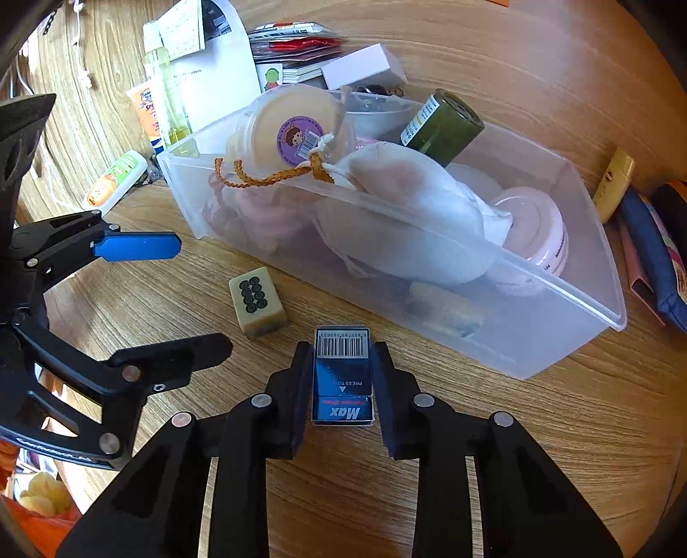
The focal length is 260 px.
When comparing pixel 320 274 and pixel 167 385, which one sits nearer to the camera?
pixel 167 385

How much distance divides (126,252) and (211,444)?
4.99 inches

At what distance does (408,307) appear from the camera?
0.123 metres

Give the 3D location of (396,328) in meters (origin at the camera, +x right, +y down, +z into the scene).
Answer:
(0.031, 0.023, 0.140)

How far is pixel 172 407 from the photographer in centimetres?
11.2

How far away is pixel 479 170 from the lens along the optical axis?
0.184m

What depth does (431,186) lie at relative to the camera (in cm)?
8.2

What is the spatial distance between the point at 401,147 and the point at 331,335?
0.090 metres

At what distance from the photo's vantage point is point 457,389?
117 mm

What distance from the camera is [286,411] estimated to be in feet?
0.245

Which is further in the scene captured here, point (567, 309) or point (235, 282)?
point (235, 282)

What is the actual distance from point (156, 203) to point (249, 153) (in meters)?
0.208

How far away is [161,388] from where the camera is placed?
78 millimetres

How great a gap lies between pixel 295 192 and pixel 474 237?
2.63 inches

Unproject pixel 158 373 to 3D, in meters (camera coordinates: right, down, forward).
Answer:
(-0.068, 0.033, 0.079)

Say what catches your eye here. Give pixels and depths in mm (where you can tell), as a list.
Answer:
- wooden tabletop (558, 422)
- blue staple box (342, 378): 114 mm
- clear storage box (558, 335)

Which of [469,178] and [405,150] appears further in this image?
[469,178]

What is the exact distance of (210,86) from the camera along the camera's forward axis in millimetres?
214
